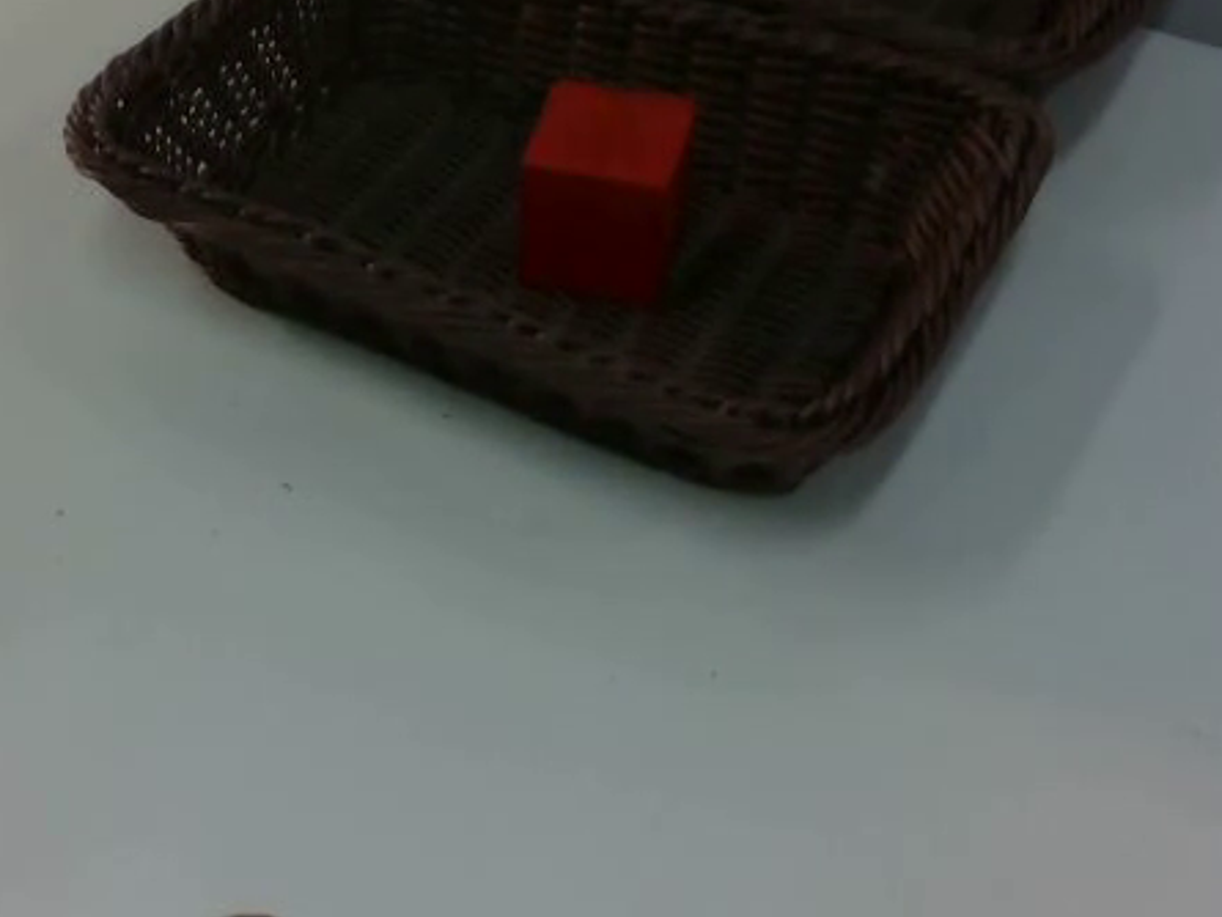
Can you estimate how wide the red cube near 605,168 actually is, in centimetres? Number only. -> 5.2
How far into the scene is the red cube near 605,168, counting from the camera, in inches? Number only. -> 21.0
